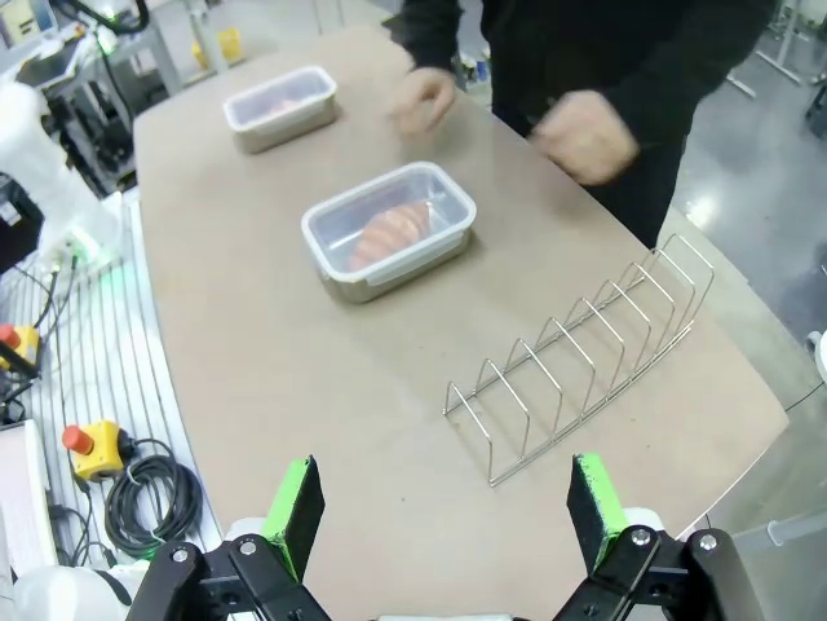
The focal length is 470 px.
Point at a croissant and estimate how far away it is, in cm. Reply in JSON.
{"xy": [394, 229], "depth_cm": 52.9}
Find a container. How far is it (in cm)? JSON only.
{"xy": [334, 225], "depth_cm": 56.4}
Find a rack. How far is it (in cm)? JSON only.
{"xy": [615, 333], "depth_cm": 46.6}
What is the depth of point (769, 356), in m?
1.24
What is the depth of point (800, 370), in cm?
118.2
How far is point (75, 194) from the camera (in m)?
0.75
